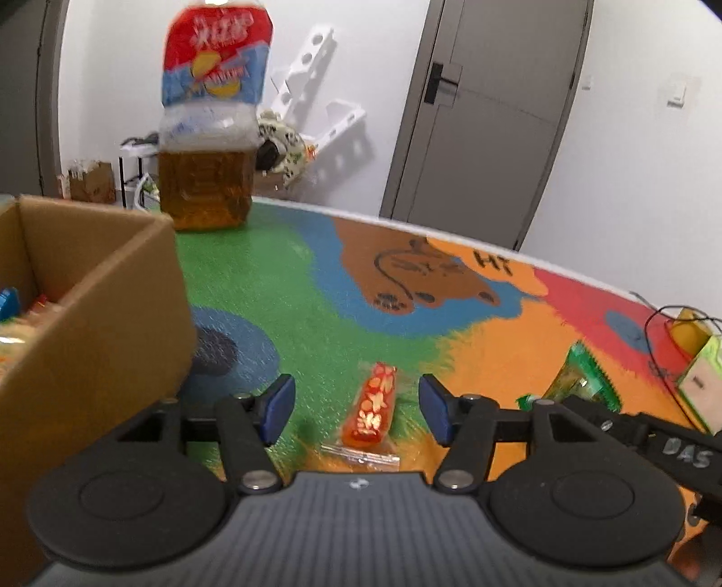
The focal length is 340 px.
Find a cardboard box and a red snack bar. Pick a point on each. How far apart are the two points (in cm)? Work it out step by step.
Cardboard box: pixel (113, 316), depth ≈ 9.5 cm
Red snack bar: pixel (377, 407), depth ≈ 15.5 cm
Gap in the image plane ≈ 10.5 cm
Depth gap = 15.5 - 9.5 = 6.0 cm
Total distance = √(gap in the image plane² + depth gap²) = √(10.5² + 6.0²) = 12.1 cm
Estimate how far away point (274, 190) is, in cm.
146.2
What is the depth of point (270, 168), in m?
1.452
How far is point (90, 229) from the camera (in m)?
0.132
